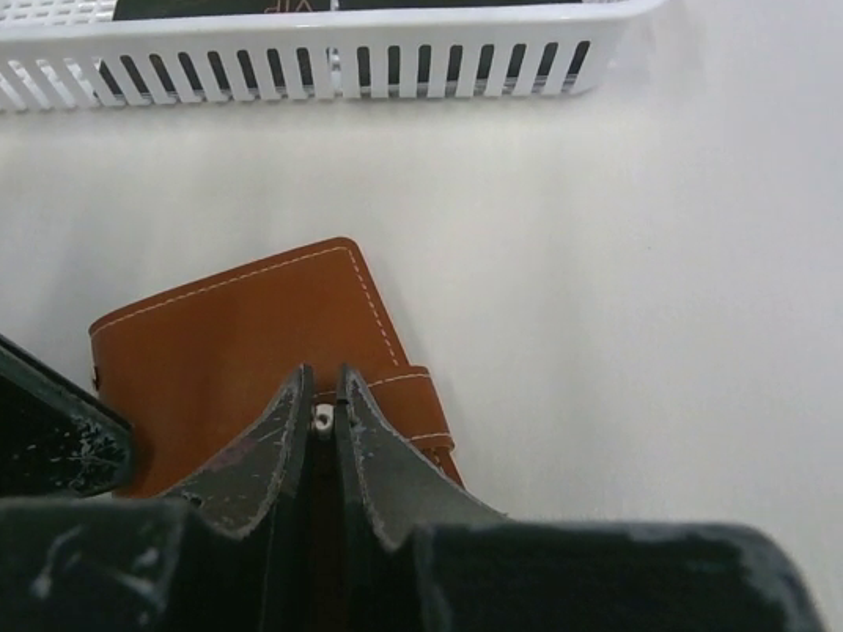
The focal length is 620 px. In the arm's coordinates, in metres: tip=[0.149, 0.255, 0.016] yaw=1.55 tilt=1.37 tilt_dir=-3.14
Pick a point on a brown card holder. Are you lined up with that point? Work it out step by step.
Brown card holder: pixel (233, 341)
Where the gripper would land if it went straight down: (332, 404)
Offset right in the image ≈ -0.025 m
Offset up in the image ≈ 0.014 m
Image right, in the arm's axes = (cos(yaw), sin(yaw)) = (cos(1.55), sin(1.55)) = (0.021, 1.000)
Image up, in the arm's axes = (-sin(yaw), cos(yaw)) = (-1.000, 0.021)
Move = offset right × image right + offset up × image up = -0.025 × (0.021, 1.000) + 0.014 × (-1.000, 0.021) = (-0.015, -0.025) m
Target = tip + move = (0.149, 0.255) + (-0.015, -0.025) = (0.134, 0.230) m
Distance to move = √((-0.015)² + (-0.025)²) = 0.029 m
Lined up (within 0.02 m)? 0.029 ≥ 0.02, so no
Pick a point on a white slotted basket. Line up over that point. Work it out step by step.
White slotted basket: pixel (249, 69)
Where the gripper would land if it went straight down: (332, 404)
Offset right in the image ≈ -0.028 m
Offset up in the image ≈ 0.114 m
Image right, in the arm's axes = (cos(yaw), sin(yaw)) = (cos(1.55), sin(1.55)) = (0.021, 1.000)
Image up, in the arm's axes = (-sin(yaw), cos(yaw)) = (-1.000, 0.021)
Move = offset right × image right + offset up × image up = -0.028 × (0.021, 1.000) + 0.114 × (-1.000, 0.021) = (-0.115, -0.026) m
Target = tip + move = (0.149, 0.255) + (-0.115, -0.026) = (0.034, 0.229) m
Distance to move = √((-0.115)² + (-0.026)²) = 0.118 m
Already lined up (within 0.02 m)? 0.118 ≥ 0.02, so no
